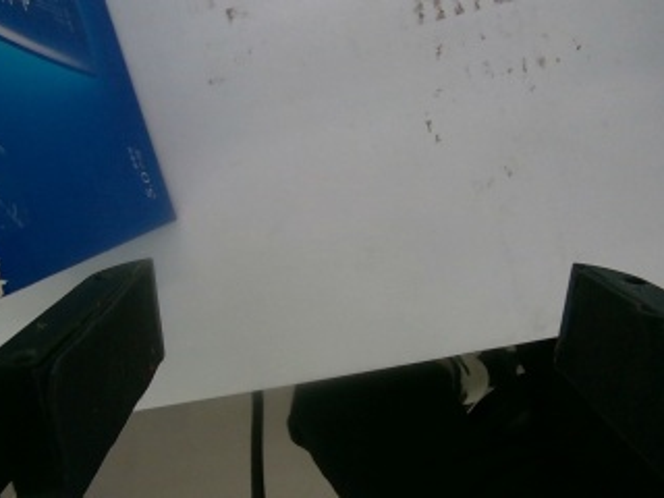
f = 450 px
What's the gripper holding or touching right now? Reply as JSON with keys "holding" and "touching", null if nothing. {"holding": null, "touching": null}
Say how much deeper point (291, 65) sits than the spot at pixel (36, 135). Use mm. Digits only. 102
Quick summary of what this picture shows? A wrist camera view looks down between two dark gripper jaws at a scuffed white surface with a flat-sided blue item at the upper left and a darker area past the surface's edge.
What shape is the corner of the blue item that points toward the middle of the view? Roughly a right angle
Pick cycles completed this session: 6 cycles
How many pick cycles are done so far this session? 6 pick cycles have been completed this session.
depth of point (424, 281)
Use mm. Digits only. 320
